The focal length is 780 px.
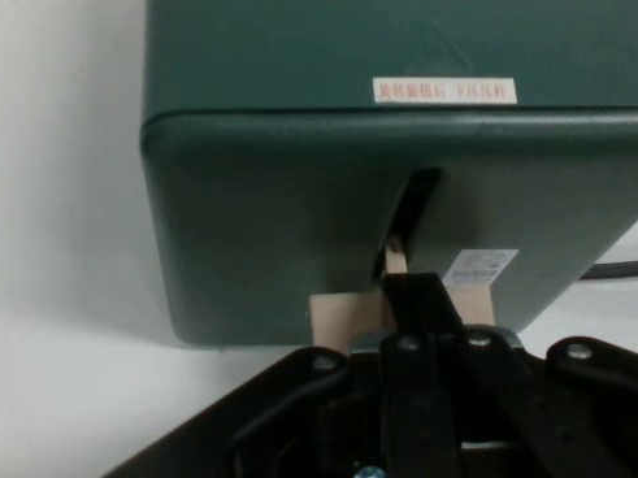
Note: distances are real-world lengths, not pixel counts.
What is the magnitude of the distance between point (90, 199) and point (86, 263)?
0.101ft

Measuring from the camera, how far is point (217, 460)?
11.6 centimetres

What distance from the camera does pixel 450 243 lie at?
22.8cm

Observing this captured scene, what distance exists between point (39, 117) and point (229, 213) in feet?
0.633

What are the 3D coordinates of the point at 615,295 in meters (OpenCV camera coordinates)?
(0.130, 0.025, 0.354)

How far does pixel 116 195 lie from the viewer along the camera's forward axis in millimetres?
347

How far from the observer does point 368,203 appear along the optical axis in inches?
7.94

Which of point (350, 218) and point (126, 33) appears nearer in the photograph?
point (350, 218)

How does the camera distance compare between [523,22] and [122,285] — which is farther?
[122,285]

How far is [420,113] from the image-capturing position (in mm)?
181

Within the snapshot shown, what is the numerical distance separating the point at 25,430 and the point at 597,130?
233mm

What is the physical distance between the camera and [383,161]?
184 millimetres

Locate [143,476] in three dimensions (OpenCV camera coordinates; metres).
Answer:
(-0.025, 0.034, 0.112)

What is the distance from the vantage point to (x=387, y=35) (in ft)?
0.622

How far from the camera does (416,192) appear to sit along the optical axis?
20.5 centimetres

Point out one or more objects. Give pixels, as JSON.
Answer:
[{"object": "lever", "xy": [341, 314]}]

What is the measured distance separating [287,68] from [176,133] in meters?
0.031
